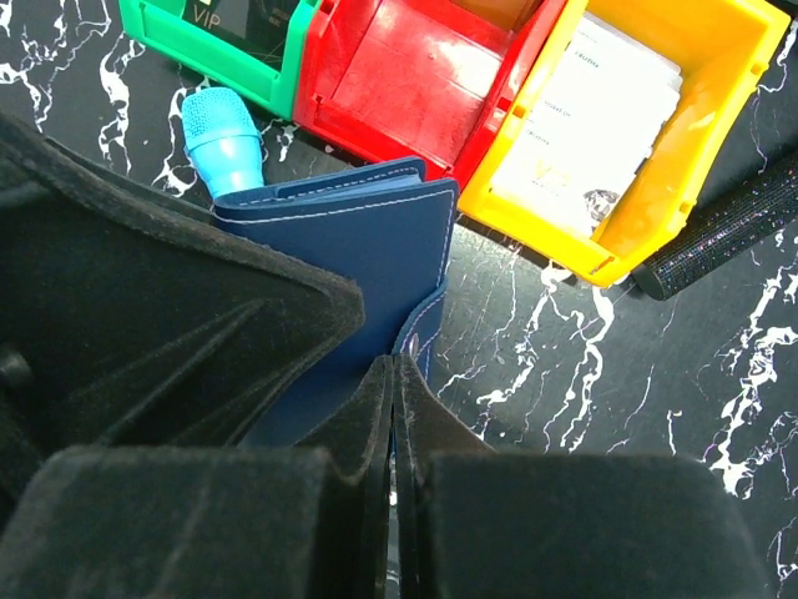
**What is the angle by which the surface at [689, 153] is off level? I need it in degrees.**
86°

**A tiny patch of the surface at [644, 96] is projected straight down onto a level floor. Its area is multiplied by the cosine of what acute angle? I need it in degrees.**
3°

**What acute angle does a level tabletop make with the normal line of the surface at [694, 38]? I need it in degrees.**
5°

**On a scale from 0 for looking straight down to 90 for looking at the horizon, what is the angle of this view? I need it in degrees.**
4°

